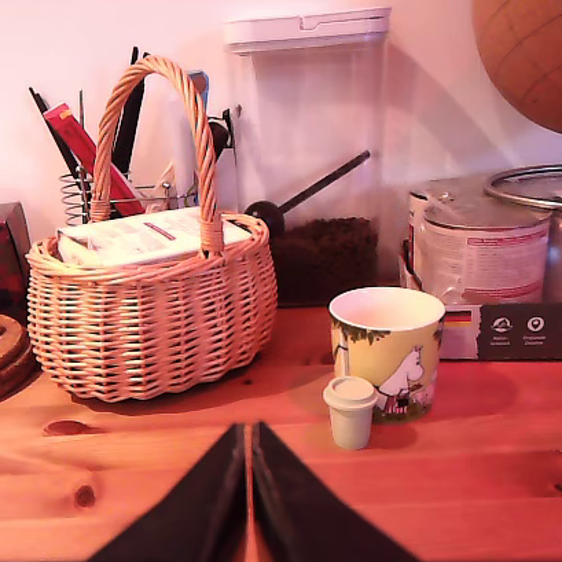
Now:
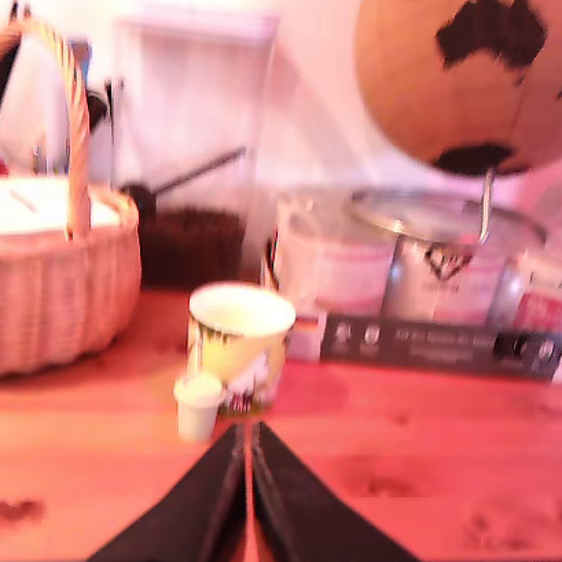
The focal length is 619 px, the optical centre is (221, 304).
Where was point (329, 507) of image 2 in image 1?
on the gripper
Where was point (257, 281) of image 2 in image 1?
[397, 283]
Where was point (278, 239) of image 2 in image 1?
[414, 236]
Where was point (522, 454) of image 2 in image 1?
out of view
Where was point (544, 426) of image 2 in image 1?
out of view
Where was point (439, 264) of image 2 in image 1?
out of view
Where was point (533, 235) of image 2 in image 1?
out of view
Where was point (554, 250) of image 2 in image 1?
out of view
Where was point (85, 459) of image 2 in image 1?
hidden
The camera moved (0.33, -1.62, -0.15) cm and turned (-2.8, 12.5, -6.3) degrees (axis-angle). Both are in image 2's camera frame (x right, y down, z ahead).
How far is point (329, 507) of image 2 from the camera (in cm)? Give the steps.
Same point in image 1: it moves with the camera, so can't triangulate
Depth ≈ 9.1 cm
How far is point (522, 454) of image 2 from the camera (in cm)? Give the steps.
Same point in image 1: out of view, so can't triangulate
Depth ≈ 47.6 cm
